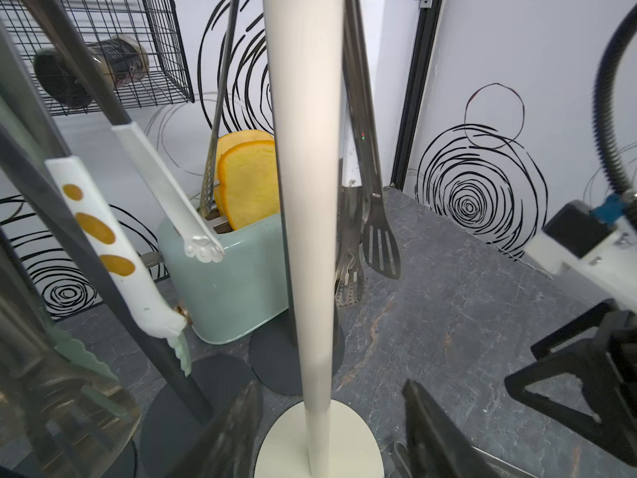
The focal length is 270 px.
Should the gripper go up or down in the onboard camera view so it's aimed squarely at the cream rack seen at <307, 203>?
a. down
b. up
b

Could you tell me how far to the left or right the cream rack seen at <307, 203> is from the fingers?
Left 6 mm.

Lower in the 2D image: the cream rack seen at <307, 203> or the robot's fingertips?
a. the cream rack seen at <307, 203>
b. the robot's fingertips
b

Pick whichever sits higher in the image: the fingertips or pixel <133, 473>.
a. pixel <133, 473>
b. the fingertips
b

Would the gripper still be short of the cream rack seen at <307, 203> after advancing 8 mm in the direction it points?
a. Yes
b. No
a

